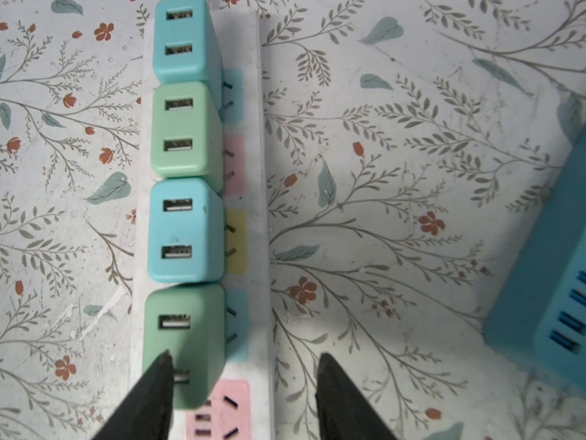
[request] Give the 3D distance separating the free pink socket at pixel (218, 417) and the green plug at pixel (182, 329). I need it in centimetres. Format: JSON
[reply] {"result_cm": 6.7}
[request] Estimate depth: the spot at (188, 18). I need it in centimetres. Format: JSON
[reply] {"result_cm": 11.7}
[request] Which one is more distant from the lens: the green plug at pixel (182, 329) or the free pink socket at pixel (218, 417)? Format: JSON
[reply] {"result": "free pink socket"}
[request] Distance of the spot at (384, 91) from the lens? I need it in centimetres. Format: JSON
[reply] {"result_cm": 20.4}
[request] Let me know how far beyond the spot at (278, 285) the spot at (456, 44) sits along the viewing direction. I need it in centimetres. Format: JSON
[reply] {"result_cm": 3.6}
